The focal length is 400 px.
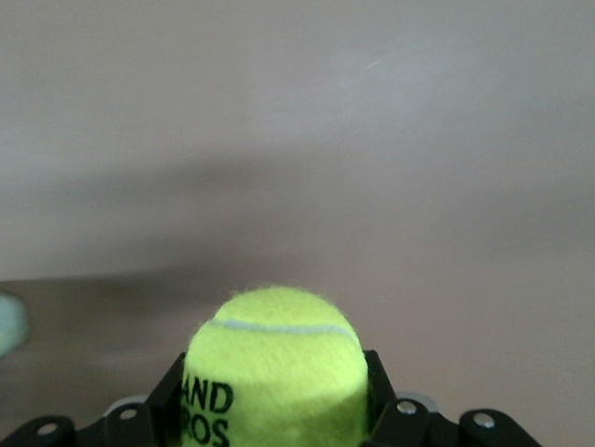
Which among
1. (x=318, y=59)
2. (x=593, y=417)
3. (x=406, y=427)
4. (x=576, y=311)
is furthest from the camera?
(x=593, y=417)

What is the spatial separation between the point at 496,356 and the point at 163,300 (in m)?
0.34

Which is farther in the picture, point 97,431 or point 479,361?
point 479,361

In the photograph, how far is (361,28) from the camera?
0.34 m

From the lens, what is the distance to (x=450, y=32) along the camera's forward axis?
336 mm

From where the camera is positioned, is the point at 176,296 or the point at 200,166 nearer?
the point at 200,166

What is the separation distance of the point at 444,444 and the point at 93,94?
365 mm

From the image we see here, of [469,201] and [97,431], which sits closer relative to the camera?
[97,431]

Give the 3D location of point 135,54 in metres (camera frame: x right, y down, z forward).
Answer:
(-0.138, -0.143, 0.339)

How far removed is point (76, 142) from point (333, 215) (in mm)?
238

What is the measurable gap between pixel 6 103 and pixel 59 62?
59mm

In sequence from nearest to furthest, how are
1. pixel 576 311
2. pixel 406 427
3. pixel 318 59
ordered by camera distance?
pixel 406 427, pixel 318 59, pixel 576 311

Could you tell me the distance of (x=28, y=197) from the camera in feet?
1.20

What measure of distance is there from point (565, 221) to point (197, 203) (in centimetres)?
34.6

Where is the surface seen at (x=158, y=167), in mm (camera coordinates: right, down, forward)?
(-125, -50, 360)

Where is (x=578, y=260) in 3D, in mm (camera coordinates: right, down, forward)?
(273, 36, 381)

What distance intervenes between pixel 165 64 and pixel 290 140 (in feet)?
0.41

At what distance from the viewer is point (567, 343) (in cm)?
40.0

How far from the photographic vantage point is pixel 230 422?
0.361 ft

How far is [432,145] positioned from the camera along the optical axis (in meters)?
0.36

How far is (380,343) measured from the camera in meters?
0.40

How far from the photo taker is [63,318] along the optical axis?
39.2 cm

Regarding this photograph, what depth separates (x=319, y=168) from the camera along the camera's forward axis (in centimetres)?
36.1
